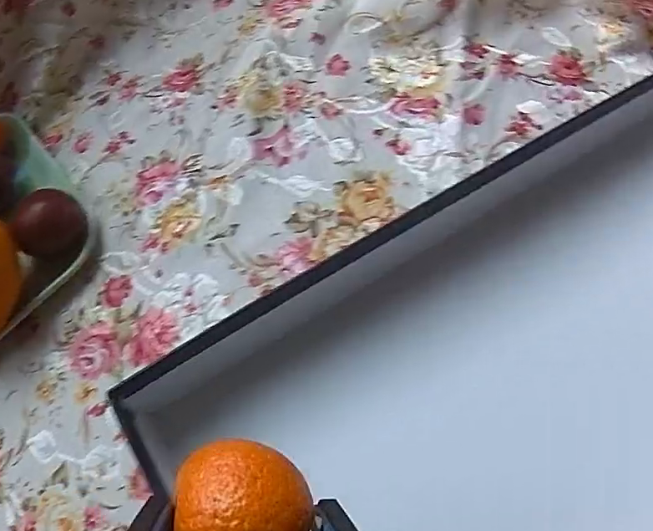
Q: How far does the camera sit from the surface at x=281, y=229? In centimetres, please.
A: 28.9 centimetres
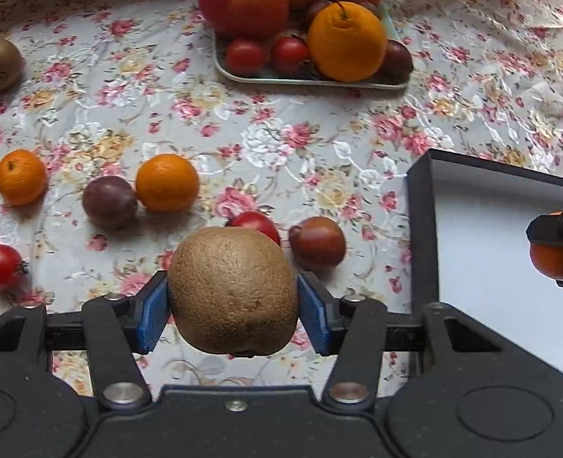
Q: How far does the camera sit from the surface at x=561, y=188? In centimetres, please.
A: 29.3 centimetres
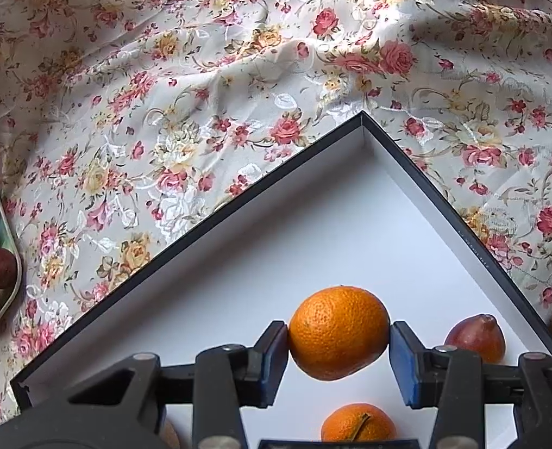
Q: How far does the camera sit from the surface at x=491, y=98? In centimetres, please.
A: 24.8 centimetres
